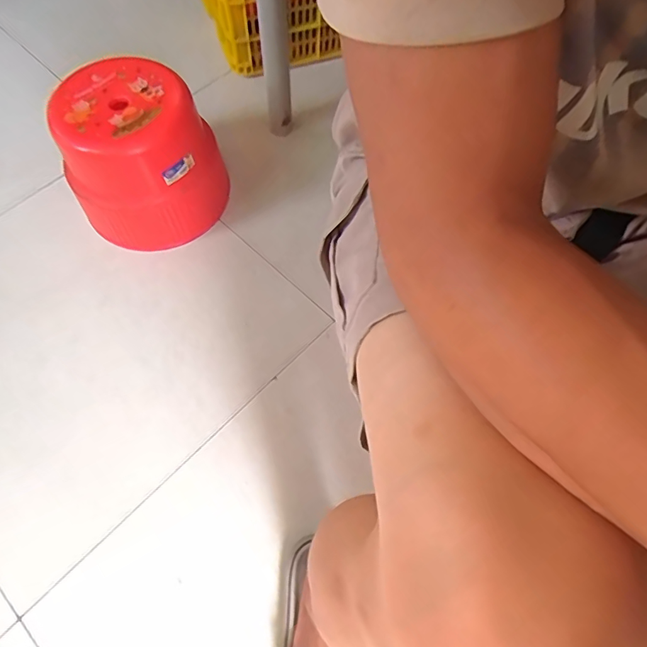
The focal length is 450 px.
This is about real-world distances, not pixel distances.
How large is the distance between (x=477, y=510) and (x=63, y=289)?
0.771 meters

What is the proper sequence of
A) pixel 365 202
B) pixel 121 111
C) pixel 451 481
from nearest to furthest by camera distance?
pixel 451 481
pixel 365 202
pixel 121 111

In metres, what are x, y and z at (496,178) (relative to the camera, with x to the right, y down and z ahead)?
(0.069, -0.058, 0.179)

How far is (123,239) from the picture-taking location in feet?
2.570

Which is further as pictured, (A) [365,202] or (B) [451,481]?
(A) [365,202]

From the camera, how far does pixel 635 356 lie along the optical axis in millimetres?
162

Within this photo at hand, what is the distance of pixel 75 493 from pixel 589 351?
699mm

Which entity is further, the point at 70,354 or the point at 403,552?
the point at 70,354

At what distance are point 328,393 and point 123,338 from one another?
33.7 cm

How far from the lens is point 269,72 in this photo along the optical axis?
78.7 cm

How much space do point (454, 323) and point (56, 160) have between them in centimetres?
92.0

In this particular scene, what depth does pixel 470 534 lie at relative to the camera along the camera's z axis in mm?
181

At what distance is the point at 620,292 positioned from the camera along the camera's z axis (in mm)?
176

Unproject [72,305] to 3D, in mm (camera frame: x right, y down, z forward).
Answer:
(-416, -30, 747)

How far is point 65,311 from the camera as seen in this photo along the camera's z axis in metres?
0.739

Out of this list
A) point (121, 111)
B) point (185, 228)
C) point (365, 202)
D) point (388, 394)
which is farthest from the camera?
point (185, 228)

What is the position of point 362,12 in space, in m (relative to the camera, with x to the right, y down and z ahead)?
(0.015, -0.118, 0.170)

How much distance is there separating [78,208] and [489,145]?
2.665ft

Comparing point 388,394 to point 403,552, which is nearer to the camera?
point 403,552

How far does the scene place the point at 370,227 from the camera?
14.48 inches

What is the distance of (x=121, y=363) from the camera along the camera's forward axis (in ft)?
2.261

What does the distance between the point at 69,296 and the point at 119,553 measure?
412 mm

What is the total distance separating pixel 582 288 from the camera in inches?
6.81
